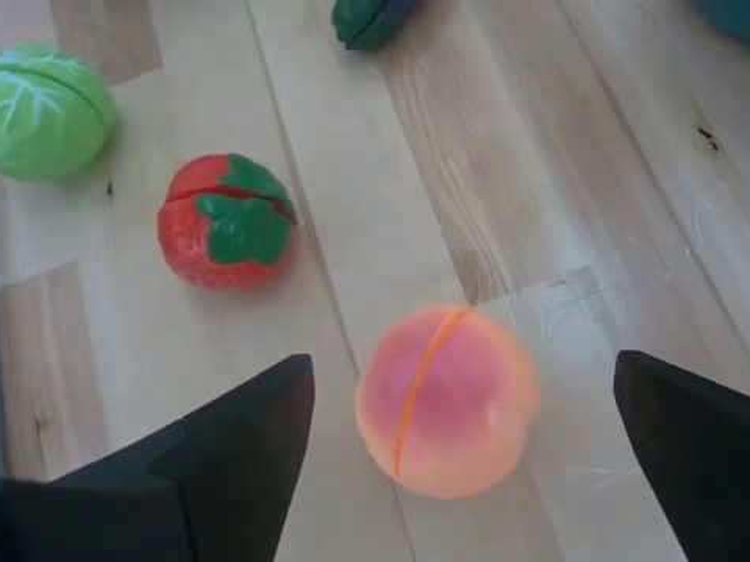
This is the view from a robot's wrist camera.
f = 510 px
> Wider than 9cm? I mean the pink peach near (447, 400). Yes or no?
No.
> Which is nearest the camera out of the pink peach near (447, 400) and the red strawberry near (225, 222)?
The pink peach.
